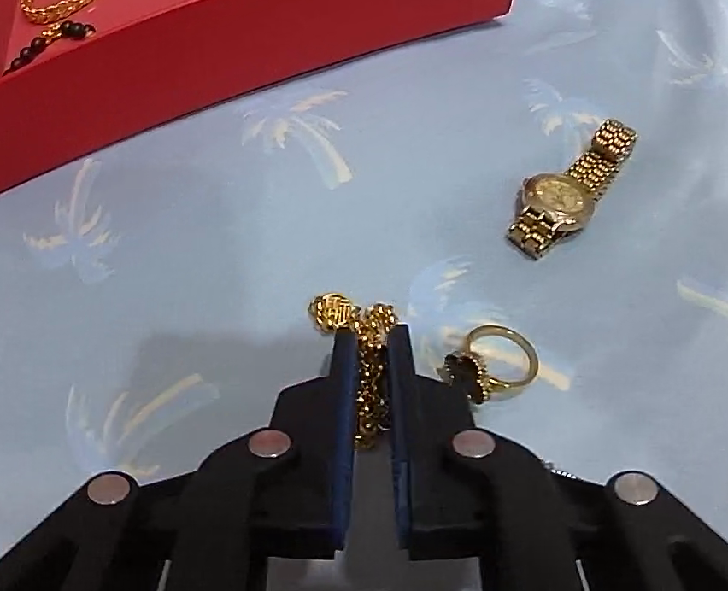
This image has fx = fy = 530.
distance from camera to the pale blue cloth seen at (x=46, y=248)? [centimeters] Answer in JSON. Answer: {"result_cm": 15.8}
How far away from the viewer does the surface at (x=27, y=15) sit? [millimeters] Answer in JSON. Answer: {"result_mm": 216}
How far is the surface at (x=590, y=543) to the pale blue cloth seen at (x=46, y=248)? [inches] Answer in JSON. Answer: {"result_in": 6.9}
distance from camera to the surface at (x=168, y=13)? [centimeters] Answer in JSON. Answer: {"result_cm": 14.0}
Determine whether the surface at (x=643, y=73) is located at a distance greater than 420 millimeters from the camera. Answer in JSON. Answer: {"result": false}
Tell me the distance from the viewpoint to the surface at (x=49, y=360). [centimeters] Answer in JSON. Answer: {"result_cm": 13.7}
